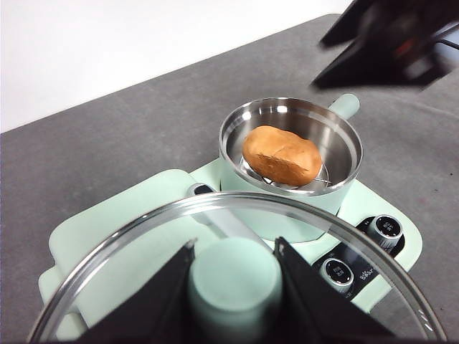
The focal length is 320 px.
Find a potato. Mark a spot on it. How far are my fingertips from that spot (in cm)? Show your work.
Where the fingertips would meet: at (237, 250), depth ≈ 12.3 cm
Potato: at (281, 155), depth ≈ 35.0 cm
Ahead = object depth - fingertip depth = 35.0 - 12.3 = 22.7 cm
Right of the fingertips ≈ 4.9 cm
Down from the fingertips ≈ -4.8 cm
Distance = √(ahead² + right² + down²) = √(22.7² + 4.9² + (-4.8)²) = 23.7 cm
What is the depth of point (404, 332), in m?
0.358
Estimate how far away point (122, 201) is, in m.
0.360
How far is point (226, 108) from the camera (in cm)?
62.4
